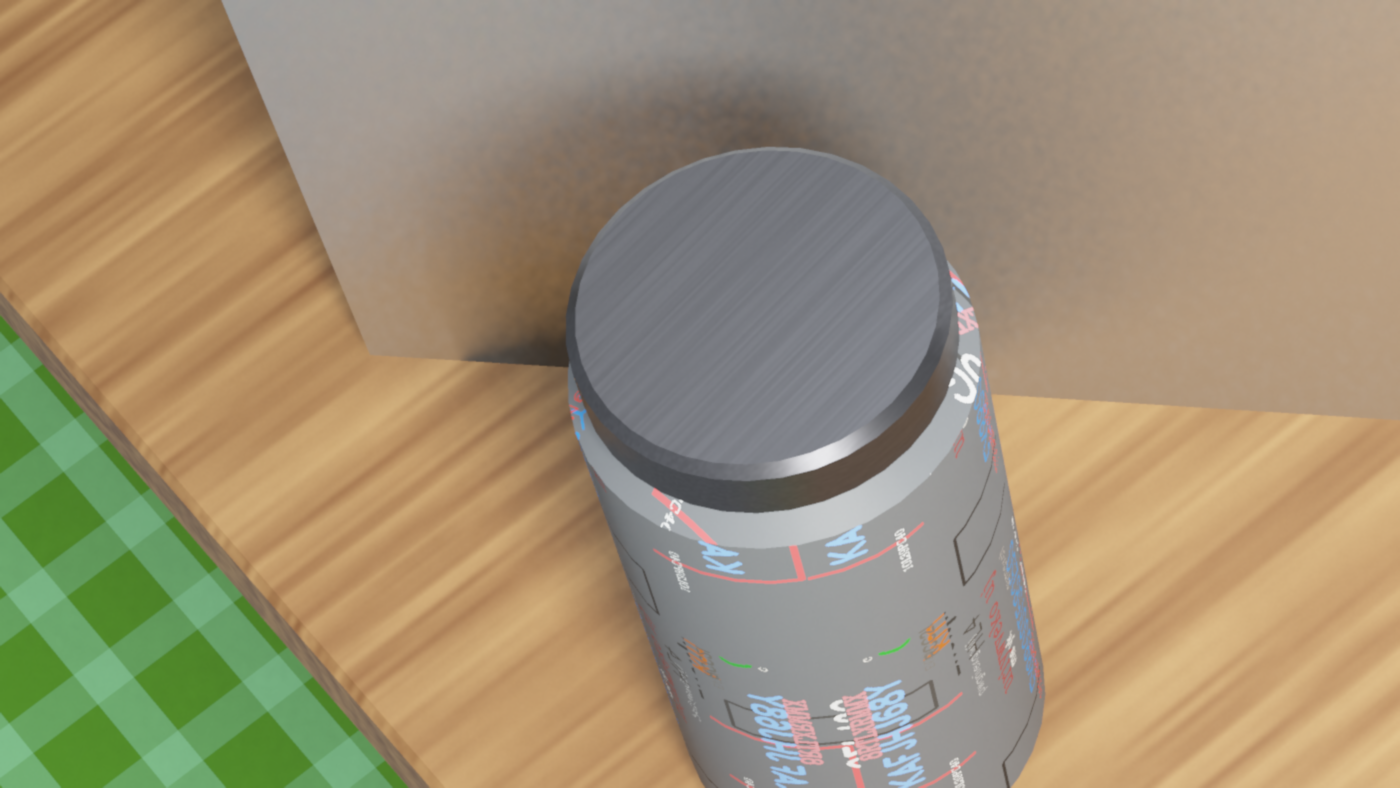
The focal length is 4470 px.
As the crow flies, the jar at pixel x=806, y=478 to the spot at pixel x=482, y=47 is 13.5 centimeters.
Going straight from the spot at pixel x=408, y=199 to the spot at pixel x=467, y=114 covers 3.7 centimeters.
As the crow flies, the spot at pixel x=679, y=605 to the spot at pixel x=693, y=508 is 3.5 centimeters.
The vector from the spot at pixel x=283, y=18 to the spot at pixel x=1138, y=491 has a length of 19.8 centimeters.
